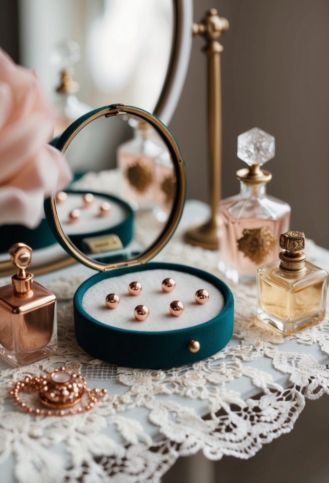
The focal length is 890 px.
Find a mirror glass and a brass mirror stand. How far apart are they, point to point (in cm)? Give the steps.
Mirror glass: at (116, 189), depth: about 70.3 cm
Brass mirror stand: at (214, 124), depth: about 67.5 cm
Difference in the image plane: about 8.9 cm
Depth difference = 70.3 - 67.5 = 2.8 cm
Straight-line distance = sqrt(difference in the image plane^2 + depth difference^2) = sqrt(8.9^2 + 2.8^2) = 9.3 cm
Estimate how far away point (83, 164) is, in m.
0.678
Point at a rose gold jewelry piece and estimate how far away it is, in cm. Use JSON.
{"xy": [57, 393], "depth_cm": 48.2}
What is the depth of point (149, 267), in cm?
57.8
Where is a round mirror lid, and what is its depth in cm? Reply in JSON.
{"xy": [176, 201], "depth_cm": 59.2}
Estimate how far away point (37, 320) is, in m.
0.512
